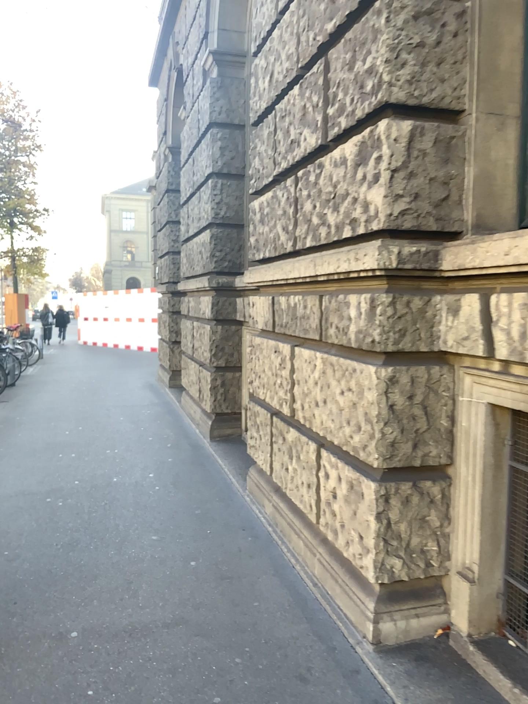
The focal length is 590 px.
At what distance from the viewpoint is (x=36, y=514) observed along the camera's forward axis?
168 inches

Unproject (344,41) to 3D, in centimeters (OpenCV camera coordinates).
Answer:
(38, -143, 277)

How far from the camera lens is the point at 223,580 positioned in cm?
325

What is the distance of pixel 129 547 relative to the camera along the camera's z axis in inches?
145

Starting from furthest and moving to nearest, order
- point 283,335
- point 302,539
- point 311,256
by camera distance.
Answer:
point 283,335
point 302,539
point 311,256

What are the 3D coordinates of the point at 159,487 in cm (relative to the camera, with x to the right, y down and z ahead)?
(-85, 117, 485)

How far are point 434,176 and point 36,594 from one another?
2.88m

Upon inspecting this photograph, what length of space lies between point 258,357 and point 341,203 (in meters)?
1.79

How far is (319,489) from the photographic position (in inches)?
124

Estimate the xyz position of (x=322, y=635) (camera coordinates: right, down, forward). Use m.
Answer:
(0.27, 1.34, 2.70)

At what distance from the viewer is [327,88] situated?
296cm

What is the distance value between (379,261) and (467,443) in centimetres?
87

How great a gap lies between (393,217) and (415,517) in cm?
131

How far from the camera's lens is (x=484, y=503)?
8.01ft

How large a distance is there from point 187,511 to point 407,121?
10.0ft

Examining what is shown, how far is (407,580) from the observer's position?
2613 mm

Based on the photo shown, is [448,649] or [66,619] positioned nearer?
[448,649]

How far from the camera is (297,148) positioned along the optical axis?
3.41 meters

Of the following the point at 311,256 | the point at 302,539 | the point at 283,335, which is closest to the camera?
the point at 311,256

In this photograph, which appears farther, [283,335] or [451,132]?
[283,335]

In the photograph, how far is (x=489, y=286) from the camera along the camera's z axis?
230 centimetres

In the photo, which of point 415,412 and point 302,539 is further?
point 302,539

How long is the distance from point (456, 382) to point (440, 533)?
0.68 meters
